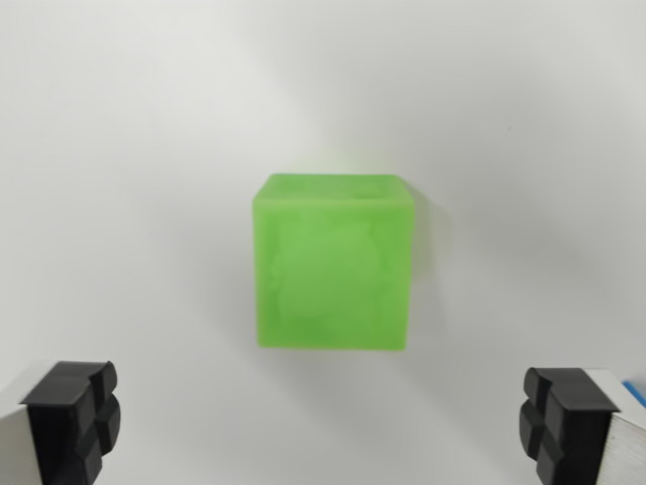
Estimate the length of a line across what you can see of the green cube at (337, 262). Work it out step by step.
Actual span ≈ 5.3 cm
Endpoints: (255, 262), (410, 262)
Span in the image = 410 − 255 = 155 px
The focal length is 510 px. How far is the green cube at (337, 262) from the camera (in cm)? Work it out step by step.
Depth = focal length × actual span / span in the image = 510 × 5.3 / 155 = 17.4 cm
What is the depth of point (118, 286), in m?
0.233
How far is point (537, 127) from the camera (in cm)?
21.3
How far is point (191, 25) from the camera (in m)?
0.204
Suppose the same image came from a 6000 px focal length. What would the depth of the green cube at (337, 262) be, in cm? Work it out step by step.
Depth = focal length × actual span / span in the image = 6000 × 5.3 / 155 = 205.2 cm
